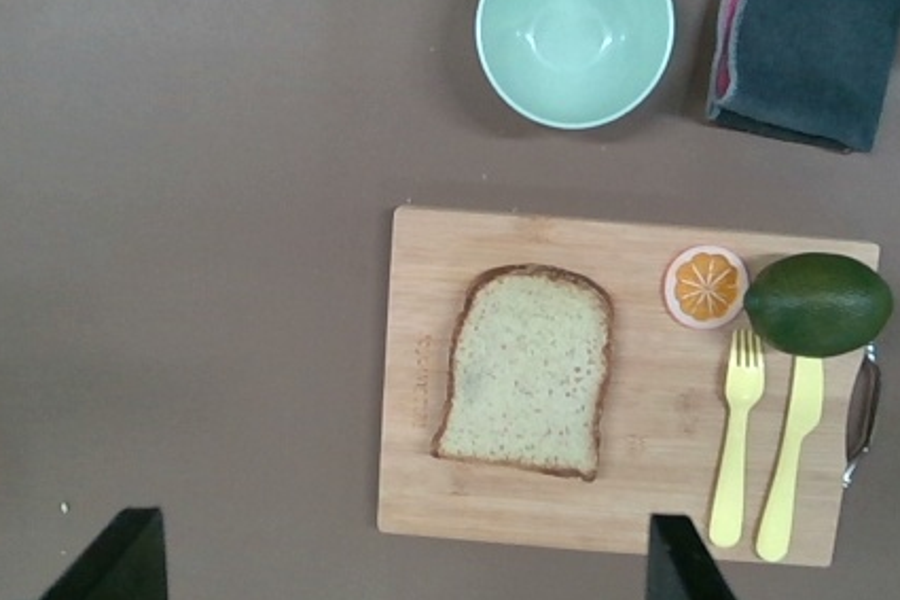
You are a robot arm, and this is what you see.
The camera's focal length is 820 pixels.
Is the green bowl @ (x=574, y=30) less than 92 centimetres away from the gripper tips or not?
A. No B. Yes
B

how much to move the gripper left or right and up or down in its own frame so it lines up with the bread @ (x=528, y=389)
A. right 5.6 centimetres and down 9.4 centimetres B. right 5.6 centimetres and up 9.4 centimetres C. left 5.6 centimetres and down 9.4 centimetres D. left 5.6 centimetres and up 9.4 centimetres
A

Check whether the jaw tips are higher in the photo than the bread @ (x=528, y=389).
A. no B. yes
A

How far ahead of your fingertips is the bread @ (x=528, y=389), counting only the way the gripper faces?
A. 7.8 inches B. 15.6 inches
B

